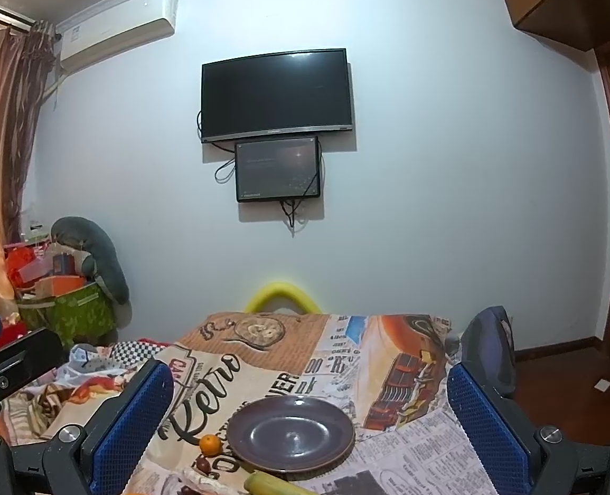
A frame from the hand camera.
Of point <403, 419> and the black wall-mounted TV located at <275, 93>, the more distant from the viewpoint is the black wall-mounted TV located at <275, 93>.
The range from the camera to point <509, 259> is five feet.
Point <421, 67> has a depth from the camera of five feet.
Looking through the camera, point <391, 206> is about five feet away.
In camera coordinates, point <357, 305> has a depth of five feet.
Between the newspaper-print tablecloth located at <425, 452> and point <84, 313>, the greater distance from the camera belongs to point <84, 313>.
